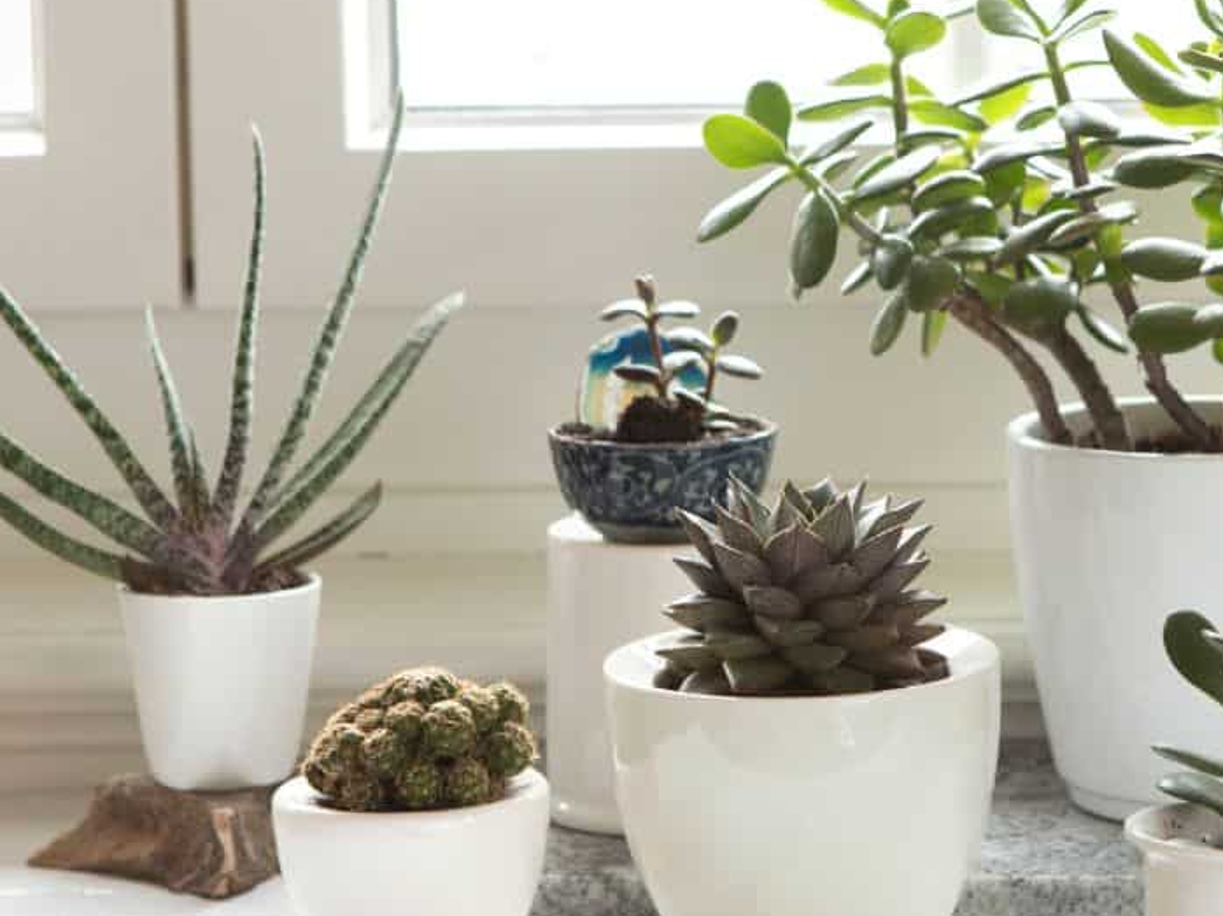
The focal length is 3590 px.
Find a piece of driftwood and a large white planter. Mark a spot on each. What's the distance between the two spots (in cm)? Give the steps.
Piece of driftwood: pixel (170, 839), depth: about 156.0 cm
Large white planter: pixel (1155, 571), depth: about 154.1 cm
Gap across the image: about 44.2 cm
Depth gap = 156.0 - 154.1 = 1.9 cm
Total distance = sqrt(gap across the image^2 + depth gap^2) = sqrt(44.2^2 + 1.9^2) = 44.2 cm
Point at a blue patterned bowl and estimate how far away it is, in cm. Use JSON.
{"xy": [652, 477], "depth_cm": 154.3}
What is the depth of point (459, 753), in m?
1.43
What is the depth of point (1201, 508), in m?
1.53
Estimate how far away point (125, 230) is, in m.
1.80
